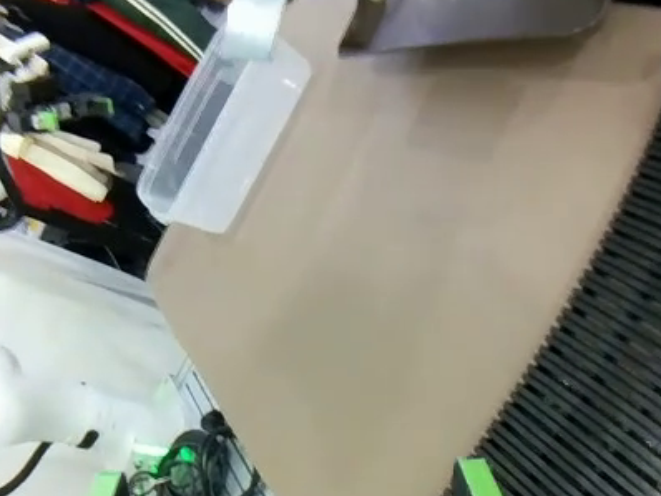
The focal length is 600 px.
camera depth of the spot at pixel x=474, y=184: 53.6 cm
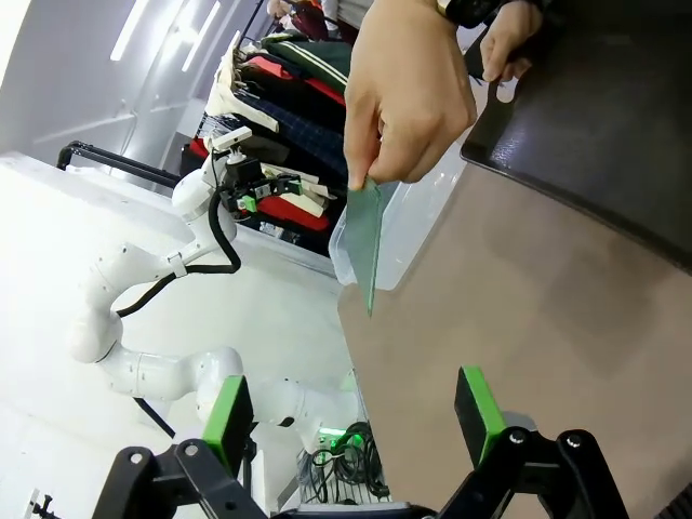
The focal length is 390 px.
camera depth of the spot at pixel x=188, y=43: 405.0 cm
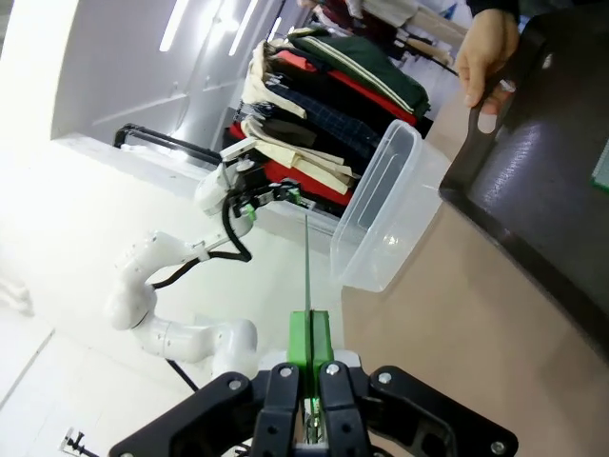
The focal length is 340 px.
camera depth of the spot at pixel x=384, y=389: 9.4 cm
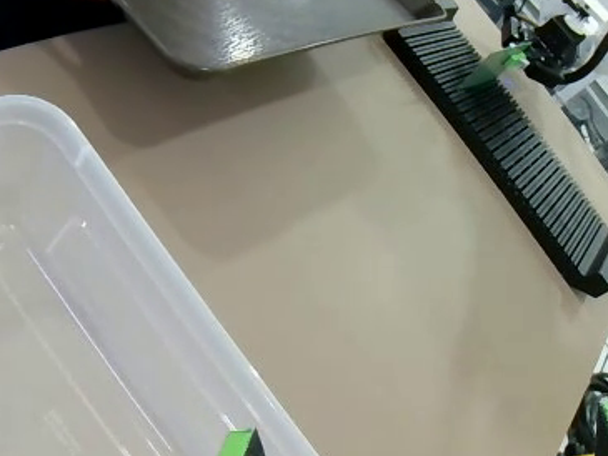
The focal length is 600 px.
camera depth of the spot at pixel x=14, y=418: 32.2 cm
